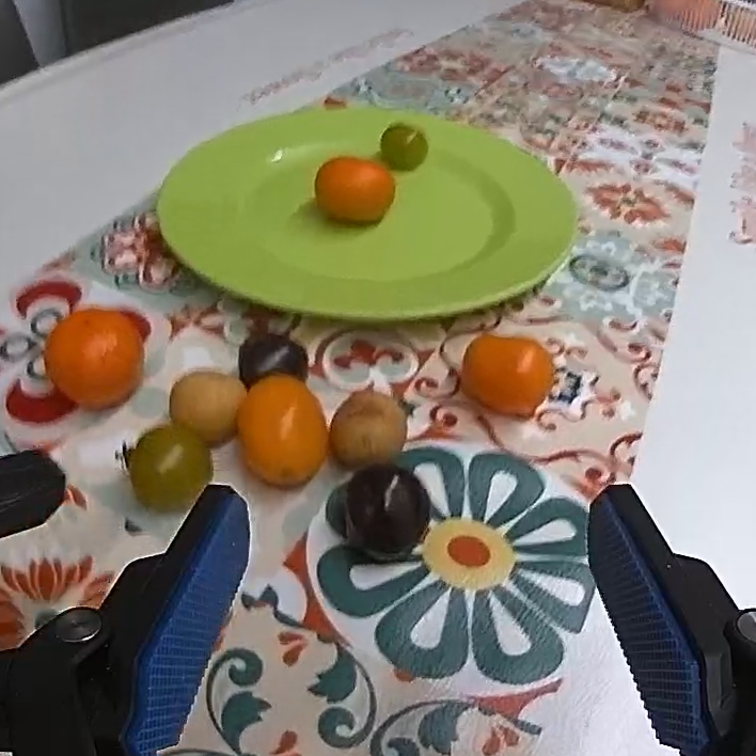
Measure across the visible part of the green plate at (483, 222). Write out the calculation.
Actual size ≈ 21.6 cm
Opposite edges: (159, 193), (572, 236)
Size in pixels = √((572 − 159)² + (236 − 193)²) = 415 px
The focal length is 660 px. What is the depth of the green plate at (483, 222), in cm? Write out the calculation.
Depth = focal length × actual size ÷ size in pixels = 660 × 21.6 ÷ 415 = 34.4 cm
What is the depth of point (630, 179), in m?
0.432
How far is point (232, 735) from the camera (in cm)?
14.8
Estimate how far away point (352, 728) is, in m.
0.154
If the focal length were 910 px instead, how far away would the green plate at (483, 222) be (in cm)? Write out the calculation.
Depth = focal length × actual size ÷ size in pixels = 910 × 21.6 ÷ 415 = 47.4 cm
